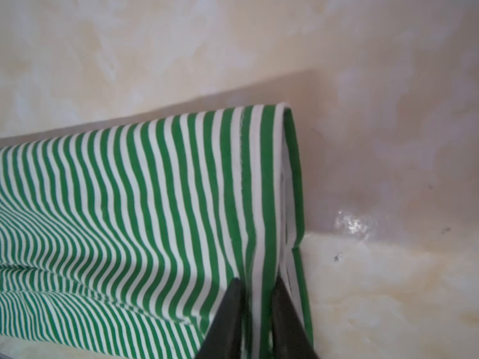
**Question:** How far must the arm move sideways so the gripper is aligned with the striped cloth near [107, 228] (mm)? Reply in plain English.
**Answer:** 89mm left, more or less.

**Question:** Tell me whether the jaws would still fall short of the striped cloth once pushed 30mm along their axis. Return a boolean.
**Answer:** True

